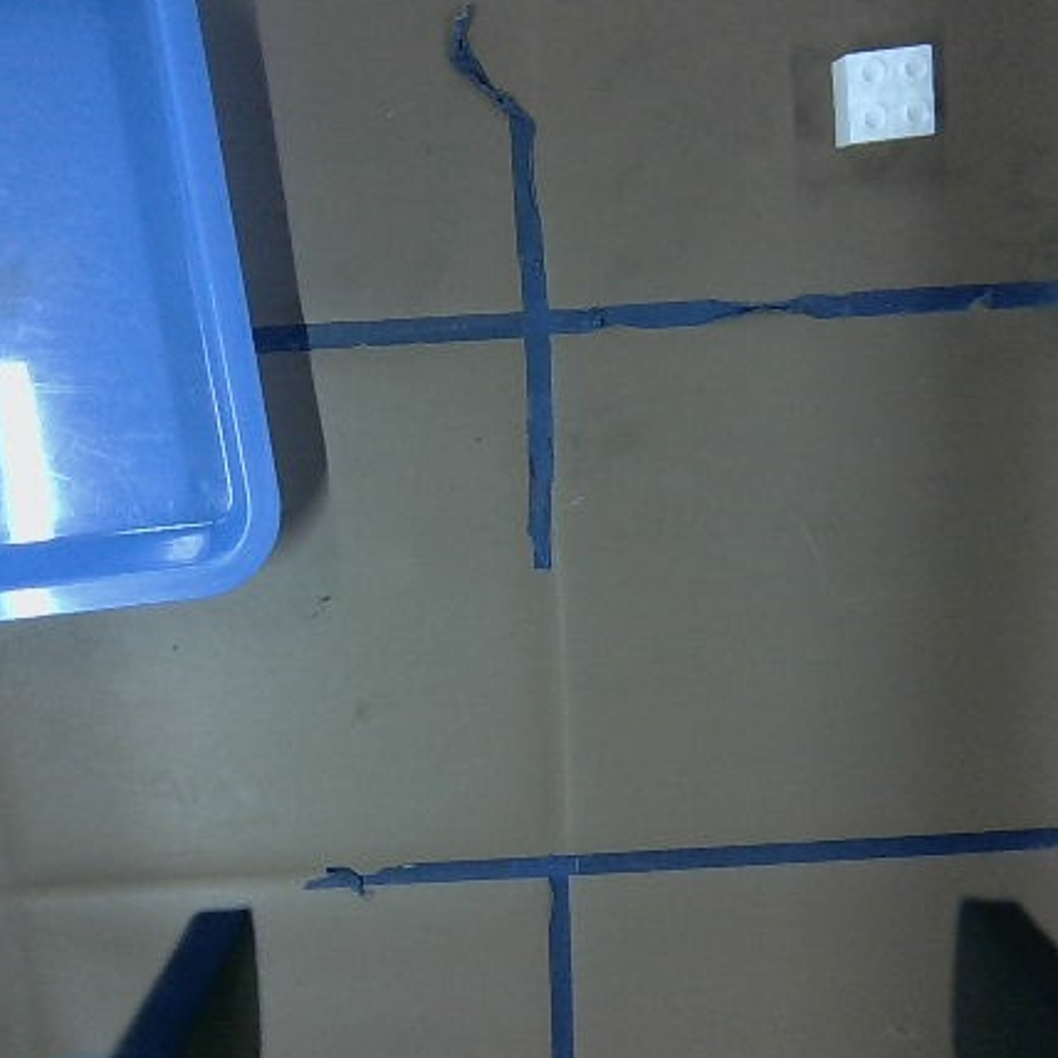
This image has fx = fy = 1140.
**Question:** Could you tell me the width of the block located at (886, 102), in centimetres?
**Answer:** About 3.5 centimetres

